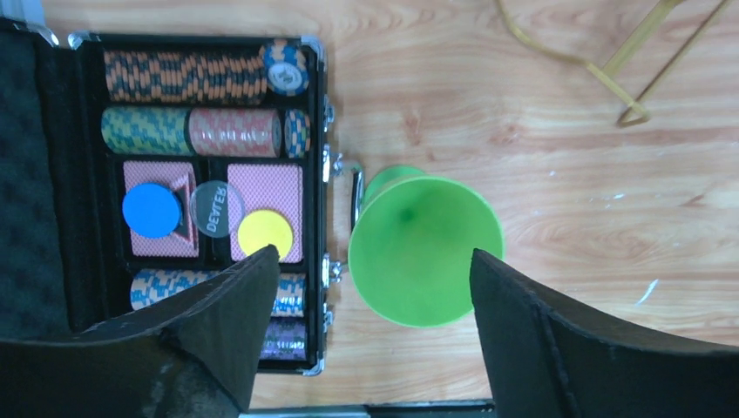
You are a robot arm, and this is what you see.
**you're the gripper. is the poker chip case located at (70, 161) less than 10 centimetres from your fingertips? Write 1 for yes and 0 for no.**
0

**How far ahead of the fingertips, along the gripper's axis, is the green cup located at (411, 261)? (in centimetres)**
5.1

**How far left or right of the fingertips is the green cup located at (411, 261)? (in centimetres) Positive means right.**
2.5

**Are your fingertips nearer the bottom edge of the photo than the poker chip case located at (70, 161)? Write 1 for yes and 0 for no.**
1

